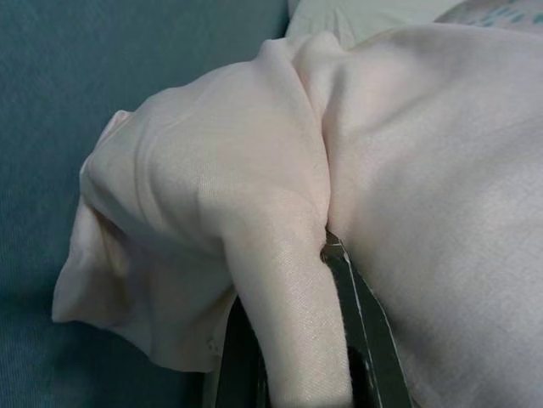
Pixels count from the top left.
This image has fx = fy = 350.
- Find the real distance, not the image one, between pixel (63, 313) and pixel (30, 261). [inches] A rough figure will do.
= 2
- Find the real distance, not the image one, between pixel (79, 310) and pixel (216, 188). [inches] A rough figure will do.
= 4
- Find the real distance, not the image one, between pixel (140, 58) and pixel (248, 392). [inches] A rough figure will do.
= 9
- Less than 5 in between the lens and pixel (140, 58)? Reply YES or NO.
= NO
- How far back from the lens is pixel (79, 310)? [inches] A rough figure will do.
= 5
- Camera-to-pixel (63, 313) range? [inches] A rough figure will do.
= 5
